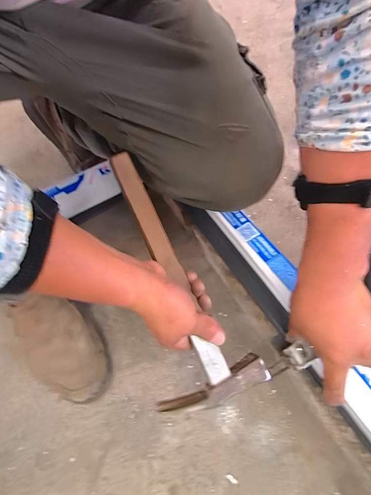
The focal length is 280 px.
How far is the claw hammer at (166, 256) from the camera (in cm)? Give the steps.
Edges: (126, 153), (174, 410)
Real size across the line of sight: about 31.9 cm
Apparent size = sqrt((174 - 126)^2 + (410 - 153)^2) = 261 px
Depth = focal length * real size / apparent size = 280 * 31.9 / 261 = 34.2 cm
